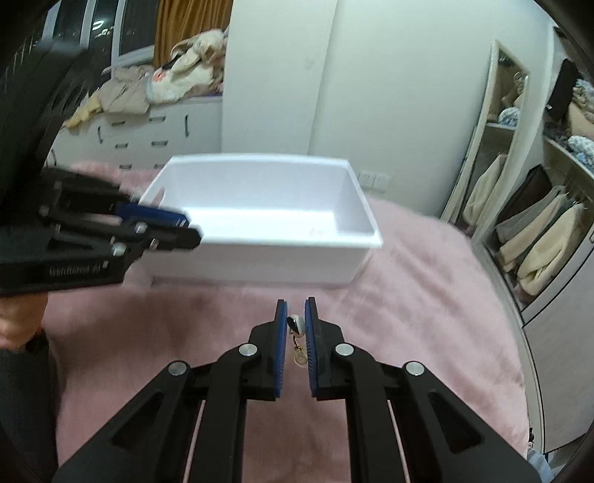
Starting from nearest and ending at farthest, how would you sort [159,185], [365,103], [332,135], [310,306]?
[310,306] < [159,185] < [365,103] < [332,135]

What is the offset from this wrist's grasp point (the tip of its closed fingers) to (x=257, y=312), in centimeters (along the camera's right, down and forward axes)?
(-4.7, 3.9, 12.7)

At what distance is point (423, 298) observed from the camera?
293mm

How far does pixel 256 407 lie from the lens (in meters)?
0.19

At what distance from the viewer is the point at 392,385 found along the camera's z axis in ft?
0.21

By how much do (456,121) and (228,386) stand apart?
130.5 cm

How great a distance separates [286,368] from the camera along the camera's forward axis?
0.22 m

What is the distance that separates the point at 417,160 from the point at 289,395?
118.7cm

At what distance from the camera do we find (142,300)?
0.25 m

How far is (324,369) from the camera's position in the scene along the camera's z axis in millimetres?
74

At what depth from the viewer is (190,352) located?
0.710ft

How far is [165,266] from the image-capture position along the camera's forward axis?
252 millimetres

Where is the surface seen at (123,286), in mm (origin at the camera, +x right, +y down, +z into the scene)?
(-243, 54, 250)

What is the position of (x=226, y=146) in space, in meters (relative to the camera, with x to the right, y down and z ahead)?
(-0.311, -0.452, 0.912)

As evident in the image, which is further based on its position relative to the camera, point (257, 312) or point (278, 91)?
point (278, 91)

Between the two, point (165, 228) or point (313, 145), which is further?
point (313, 145)

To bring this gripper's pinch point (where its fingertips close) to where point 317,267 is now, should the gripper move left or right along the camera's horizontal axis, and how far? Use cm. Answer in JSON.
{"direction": "right", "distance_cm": 2.4}

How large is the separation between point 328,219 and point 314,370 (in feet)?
1.10

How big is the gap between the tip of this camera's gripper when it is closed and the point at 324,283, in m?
0.17

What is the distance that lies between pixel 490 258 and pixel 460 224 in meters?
0.49

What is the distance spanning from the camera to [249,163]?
1.073ft

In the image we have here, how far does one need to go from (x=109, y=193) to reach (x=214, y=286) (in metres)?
0.18

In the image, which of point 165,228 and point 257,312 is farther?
point 257,312

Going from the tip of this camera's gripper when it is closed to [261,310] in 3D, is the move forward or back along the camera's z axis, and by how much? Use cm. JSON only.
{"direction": "forward", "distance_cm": 13.0}

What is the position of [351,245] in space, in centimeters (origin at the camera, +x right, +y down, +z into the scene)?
(5.5, -0.2, 22.2)

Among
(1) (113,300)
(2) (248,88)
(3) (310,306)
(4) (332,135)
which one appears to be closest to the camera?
(3) (310,306)

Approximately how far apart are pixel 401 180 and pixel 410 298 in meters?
1.01
